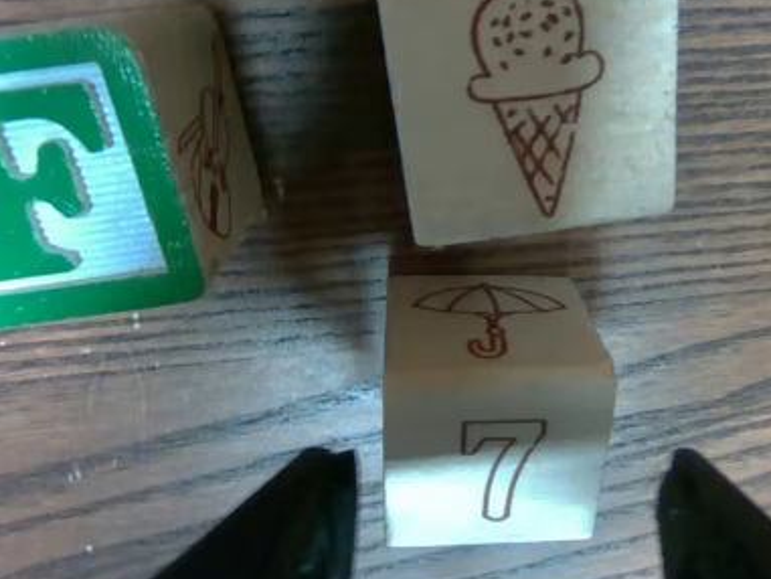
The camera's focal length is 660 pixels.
### How far left/right, up/down and in/out from the fingertips is the cream ice-cream cube located at (529,92)?
Right by 0.5 centimetres / up by 5.7 centimetres / back by 0.2 centimetres.

### Find: distance between gripper tips and the umbrella located at (494,405).
~1.8 centimetres.

